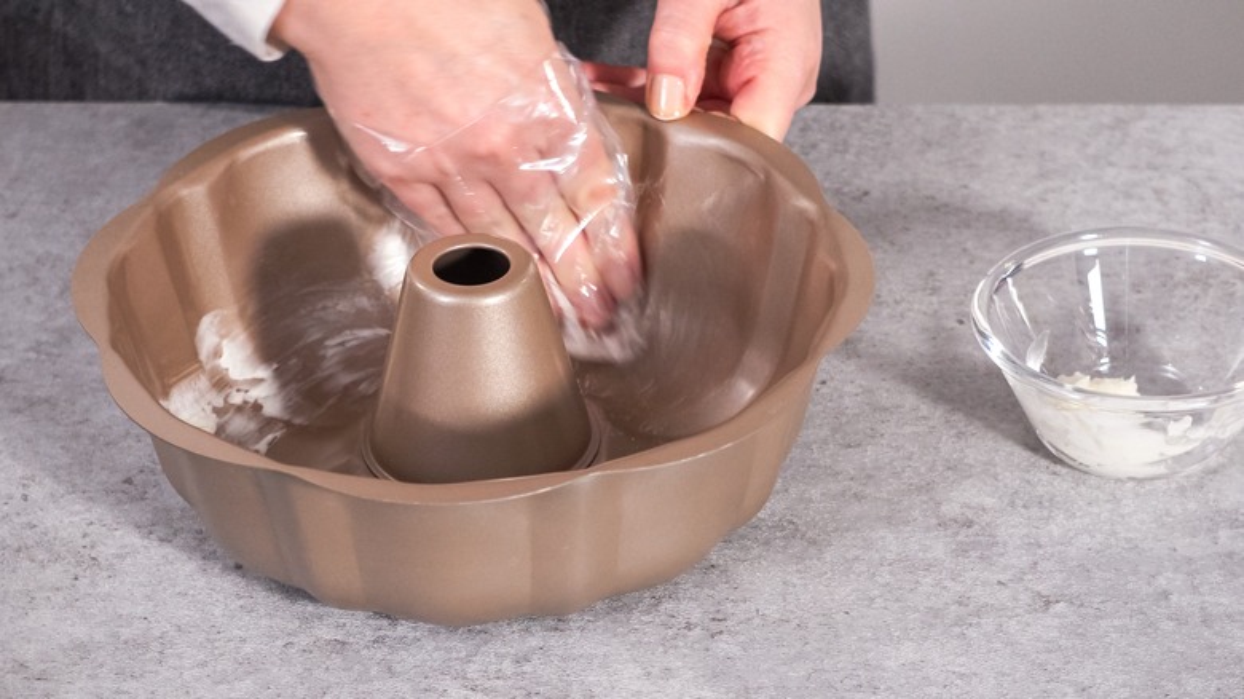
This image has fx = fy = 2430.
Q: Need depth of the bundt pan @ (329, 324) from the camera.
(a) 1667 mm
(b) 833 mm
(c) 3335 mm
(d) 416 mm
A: b
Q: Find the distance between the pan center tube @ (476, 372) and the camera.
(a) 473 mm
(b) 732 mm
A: b
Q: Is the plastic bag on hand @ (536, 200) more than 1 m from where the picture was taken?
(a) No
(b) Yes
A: a
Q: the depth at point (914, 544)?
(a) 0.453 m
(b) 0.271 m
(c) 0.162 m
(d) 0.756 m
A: d
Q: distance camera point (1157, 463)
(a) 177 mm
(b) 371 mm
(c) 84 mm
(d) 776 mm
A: d
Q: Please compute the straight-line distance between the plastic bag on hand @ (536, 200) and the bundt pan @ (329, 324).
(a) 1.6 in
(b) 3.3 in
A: b
